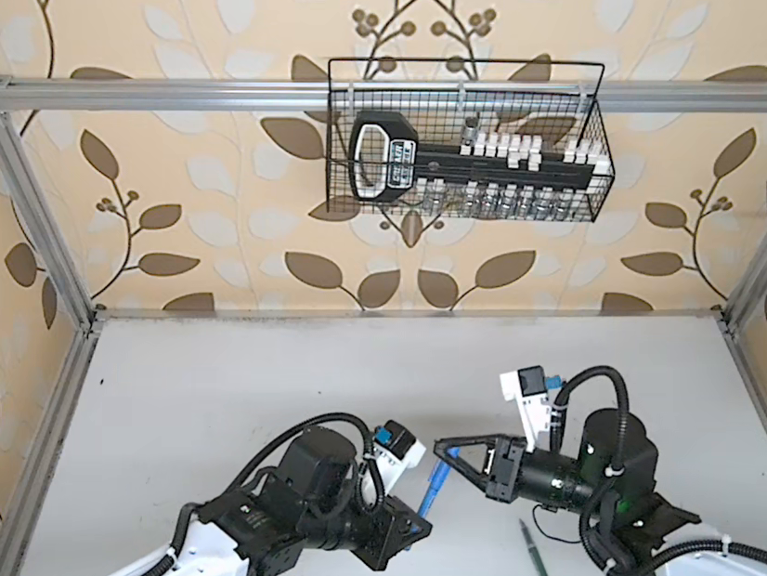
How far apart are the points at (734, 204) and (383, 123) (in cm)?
61.7
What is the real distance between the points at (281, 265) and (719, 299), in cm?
78.8
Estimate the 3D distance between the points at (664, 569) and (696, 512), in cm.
7.1
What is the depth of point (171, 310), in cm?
125.8
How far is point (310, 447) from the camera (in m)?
0.618
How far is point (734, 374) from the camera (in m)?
1.137
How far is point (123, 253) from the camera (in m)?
1.169
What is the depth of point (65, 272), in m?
1.176
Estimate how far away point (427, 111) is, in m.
0.930
